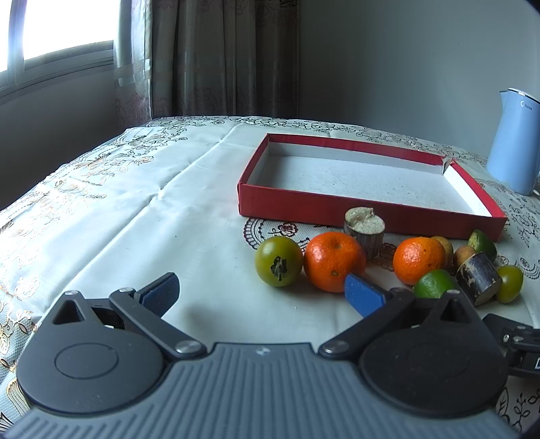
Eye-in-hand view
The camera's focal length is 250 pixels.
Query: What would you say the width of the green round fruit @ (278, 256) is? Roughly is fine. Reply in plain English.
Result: Just about 32 mm.
